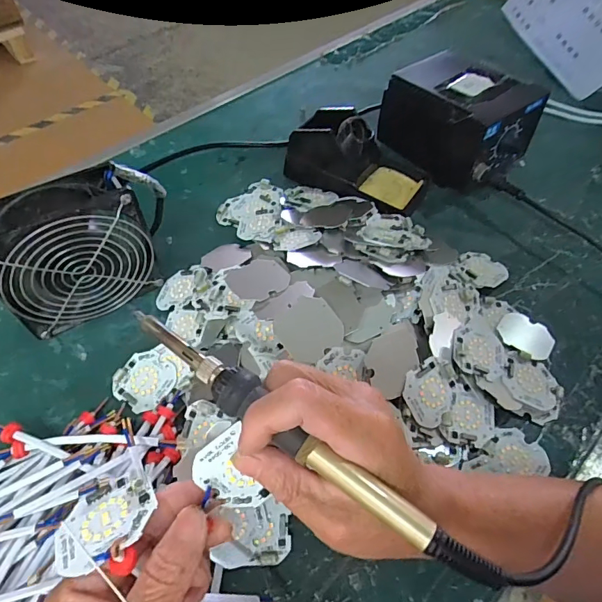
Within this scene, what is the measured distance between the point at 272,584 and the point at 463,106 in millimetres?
459

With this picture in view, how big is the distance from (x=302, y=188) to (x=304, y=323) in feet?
0.70

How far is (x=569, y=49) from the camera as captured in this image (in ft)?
2.00

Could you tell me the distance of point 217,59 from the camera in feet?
6.57

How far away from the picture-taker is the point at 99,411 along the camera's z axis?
34.6cm

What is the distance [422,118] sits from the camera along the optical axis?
493mm

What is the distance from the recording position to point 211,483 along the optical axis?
218 millimetres

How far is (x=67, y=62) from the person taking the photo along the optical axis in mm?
1961

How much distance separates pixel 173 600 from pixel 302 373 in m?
0.11

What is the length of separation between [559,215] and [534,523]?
0.37 m

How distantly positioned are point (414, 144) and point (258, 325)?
0.32 meters

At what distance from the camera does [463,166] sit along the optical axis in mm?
473

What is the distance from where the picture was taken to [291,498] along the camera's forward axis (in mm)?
205

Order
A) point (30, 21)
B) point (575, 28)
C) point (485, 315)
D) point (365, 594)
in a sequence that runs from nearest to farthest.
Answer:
point (365, 594) → point (485, 315) → point (575, 28) → point (30, 21)

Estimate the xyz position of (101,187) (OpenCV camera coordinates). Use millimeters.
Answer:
(-156, -89, 342)

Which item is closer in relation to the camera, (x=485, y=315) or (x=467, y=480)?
(x=467, y=480)

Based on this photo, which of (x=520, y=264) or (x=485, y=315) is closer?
(x=485, y=315)

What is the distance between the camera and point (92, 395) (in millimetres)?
354

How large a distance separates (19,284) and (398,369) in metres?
0.29

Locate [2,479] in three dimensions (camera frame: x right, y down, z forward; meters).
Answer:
(-0.209, 0.125, 0.307)

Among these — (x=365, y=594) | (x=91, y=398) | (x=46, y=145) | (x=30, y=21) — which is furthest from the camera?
(x=30, y=21)

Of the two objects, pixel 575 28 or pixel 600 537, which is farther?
pixel 575 28

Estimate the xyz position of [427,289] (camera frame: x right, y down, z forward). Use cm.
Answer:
(10.7, -1.0, 37.3)
